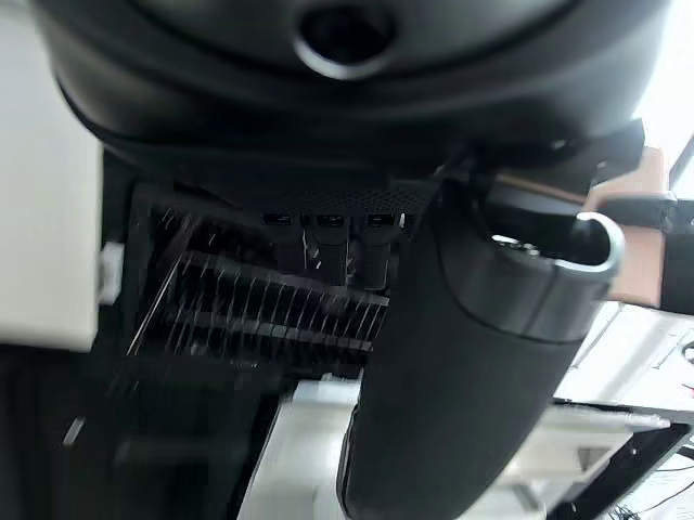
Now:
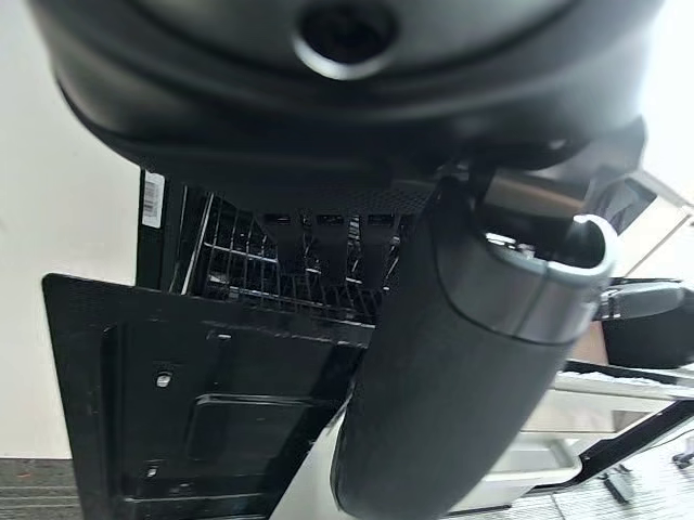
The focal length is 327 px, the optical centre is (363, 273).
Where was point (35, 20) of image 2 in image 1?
on the gripper
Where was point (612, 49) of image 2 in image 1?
on the gripper
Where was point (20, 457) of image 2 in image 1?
out of view
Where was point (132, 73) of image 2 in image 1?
on the gripper
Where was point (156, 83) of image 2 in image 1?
on the gripper
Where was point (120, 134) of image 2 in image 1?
on the gripper
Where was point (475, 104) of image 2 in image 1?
on the gripper
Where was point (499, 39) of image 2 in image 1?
on the gripper
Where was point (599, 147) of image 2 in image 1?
on the gripper
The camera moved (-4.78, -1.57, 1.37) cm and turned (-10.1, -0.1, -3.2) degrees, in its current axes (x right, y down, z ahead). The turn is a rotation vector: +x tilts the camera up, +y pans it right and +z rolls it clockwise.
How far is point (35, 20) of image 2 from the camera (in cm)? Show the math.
In image 1: it moves with the camera, so can't triangulate
Depth by eye ≈ 4.3 cm
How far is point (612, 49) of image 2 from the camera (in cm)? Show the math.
In image 1: it moves with the camera, so can't triangulate
Depth by eye ≈ 4.2 cm
